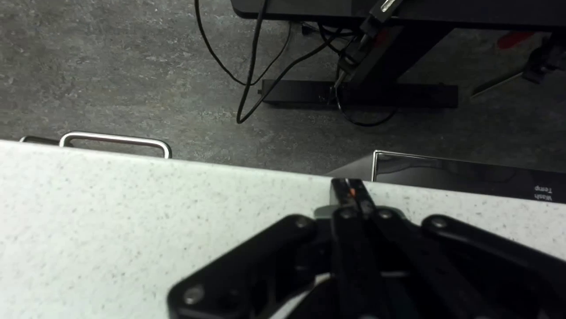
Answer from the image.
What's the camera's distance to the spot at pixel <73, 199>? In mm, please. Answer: ~200 millimetres
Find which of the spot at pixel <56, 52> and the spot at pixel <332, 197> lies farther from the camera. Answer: the spot at pixel <56, 52>
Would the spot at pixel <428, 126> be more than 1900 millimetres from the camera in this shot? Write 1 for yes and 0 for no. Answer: 0
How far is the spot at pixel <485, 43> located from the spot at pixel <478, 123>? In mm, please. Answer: ~282 millimetres
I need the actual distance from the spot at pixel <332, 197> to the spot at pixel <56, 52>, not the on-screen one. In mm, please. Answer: ~1360 millimetres
